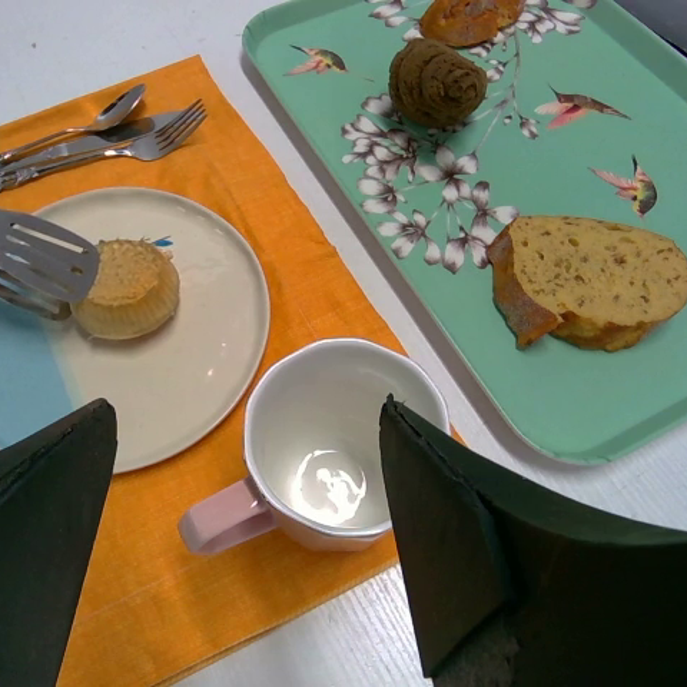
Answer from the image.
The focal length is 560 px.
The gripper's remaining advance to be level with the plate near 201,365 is 0.13 metres.
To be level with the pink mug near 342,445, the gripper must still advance 0.07 metres.
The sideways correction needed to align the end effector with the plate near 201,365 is 0.04 metres to the left.
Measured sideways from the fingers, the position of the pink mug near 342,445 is 0.05 metres to the right.
